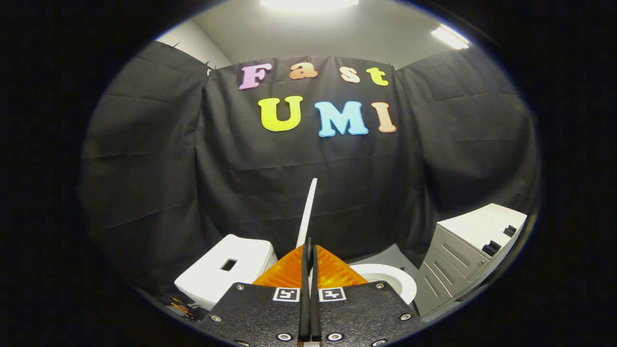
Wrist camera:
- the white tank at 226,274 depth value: 0.281 metres
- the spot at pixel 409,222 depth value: 1.164 metres
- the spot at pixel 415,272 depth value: 0.818 metres
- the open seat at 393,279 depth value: 0.402 metres
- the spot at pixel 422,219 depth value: 1.049 metres
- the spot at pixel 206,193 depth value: 0.902 metres
